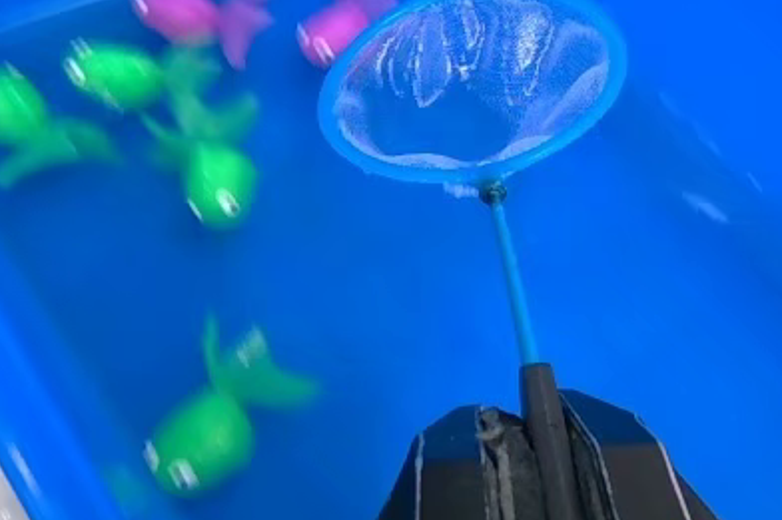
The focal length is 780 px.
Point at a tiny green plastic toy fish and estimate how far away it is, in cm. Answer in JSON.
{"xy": [10, 114], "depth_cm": 19.9}
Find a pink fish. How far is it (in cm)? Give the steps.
Pixel: (170, 8)
Opposite edges: (138, 15), (265, 29)
Apparent size = √((265 − 138)² + (29 − 15)²) = 128 px
Real size ≈ 3.6 cm
Distance = focal length × real size ÷ apparent size = 780 × 3.6 ÷ 128 = 21.9 cm
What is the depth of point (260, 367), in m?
0.180
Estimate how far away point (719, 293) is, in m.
0.210
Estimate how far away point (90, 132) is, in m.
0.207
